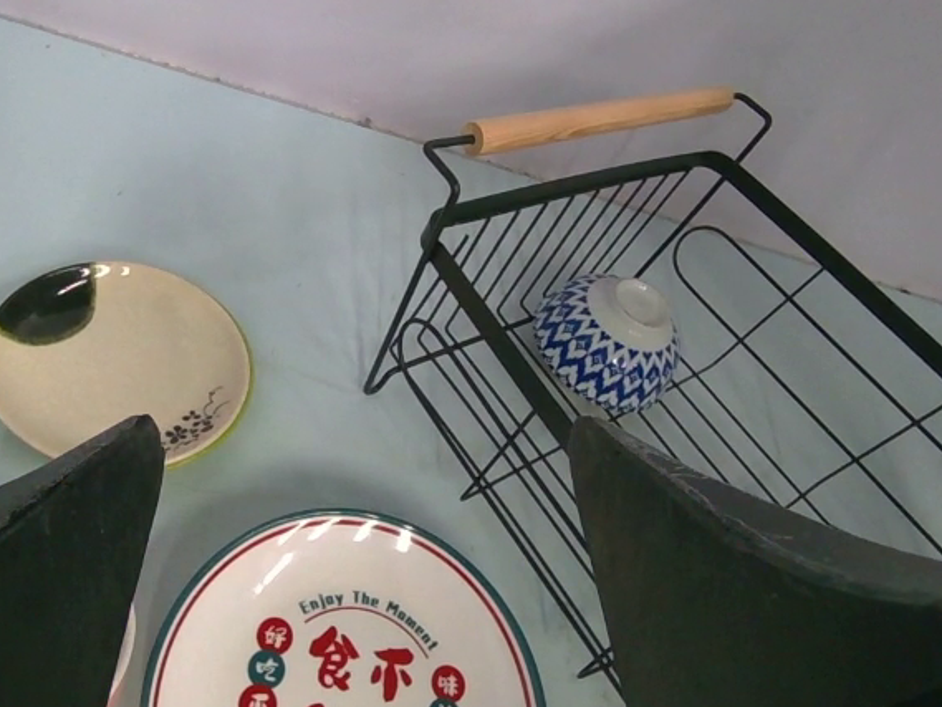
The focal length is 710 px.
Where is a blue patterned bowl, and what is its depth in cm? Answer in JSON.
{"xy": [606, 335], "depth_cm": 50.2}
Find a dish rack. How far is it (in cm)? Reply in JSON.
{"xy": [762, 401], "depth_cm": 61.0}
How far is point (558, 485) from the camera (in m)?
0.482
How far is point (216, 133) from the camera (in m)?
0.608
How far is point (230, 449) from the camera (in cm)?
43.2
